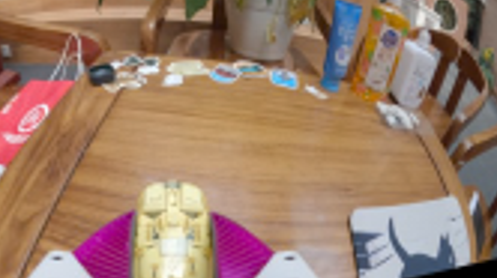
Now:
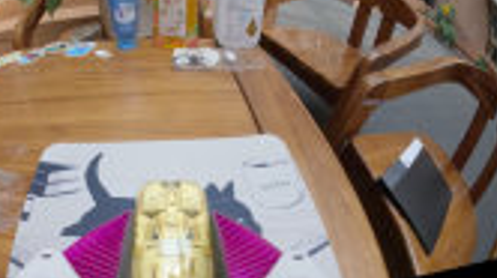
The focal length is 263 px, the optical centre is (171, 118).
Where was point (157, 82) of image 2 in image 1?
[383, 139]
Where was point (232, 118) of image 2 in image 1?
[434, 181]
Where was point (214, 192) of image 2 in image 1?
[442, 241]
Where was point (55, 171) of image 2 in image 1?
[368, 241]
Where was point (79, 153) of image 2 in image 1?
[377, 220]
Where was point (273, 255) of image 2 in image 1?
on the gripper
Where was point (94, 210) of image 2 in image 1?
[403, 270]
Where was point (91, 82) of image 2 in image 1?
[332, 130]
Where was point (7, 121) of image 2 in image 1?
[270, 172]
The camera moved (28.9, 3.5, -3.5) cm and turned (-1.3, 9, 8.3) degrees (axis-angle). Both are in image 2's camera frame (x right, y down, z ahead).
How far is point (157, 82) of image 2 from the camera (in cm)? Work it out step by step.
Match in image 1: (383, 139)
Lens distortion: too large to triangulate
Depth by eye ≈ 37.4 cm
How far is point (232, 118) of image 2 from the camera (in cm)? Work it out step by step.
Match in image 1: (434, 181)
Lens distortion: too large to triangulate
Depth by eye ≈ 30.8 cm
